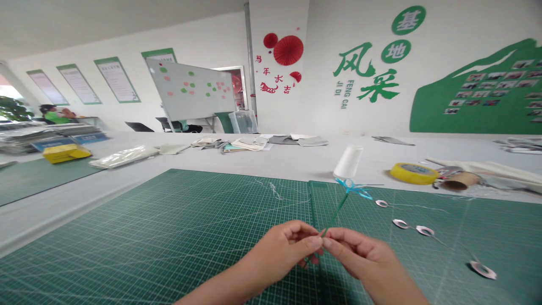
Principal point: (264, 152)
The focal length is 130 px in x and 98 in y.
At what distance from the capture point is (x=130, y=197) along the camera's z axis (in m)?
0.45

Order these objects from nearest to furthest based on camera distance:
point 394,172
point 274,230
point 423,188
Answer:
point 274,230
point 423,188
point 394,172

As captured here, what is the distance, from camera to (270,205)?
375 millimetres

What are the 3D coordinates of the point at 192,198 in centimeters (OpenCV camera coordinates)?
(-23.0, 19.7, 42.1)

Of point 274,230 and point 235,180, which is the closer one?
point 274,230

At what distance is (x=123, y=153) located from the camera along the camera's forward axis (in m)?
0.78

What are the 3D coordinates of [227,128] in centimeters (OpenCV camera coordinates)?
(-73.6, -62.4, 265.4)

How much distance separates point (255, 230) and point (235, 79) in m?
3.58

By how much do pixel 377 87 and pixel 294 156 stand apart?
306.2cm

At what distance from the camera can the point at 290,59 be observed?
208.4 centimetres

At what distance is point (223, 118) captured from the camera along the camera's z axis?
2534 mm

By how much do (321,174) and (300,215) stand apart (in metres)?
0.26

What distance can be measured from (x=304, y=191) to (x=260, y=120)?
2.70 meters

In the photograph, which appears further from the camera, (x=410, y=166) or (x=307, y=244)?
(x=410, y=166)

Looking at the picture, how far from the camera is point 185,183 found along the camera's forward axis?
0.50 meters

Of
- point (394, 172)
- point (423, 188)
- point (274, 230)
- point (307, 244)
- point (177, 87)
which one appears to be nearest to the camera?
point (307, 244)

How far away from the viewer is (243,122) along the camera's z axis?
2.84m

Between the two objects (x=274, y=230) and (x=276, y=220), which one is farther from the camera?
(x=276, y=220)

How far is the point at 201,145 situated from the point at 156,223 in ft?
2.28

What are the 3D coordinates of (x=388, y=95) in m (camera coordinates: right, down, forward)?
(2.342, -1.391, 2.462)

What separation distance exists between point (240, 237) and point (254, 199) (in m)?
0.13

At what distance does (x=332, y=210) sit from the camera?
0.35m

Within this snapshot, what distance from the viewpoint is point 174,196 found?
43.7 cm
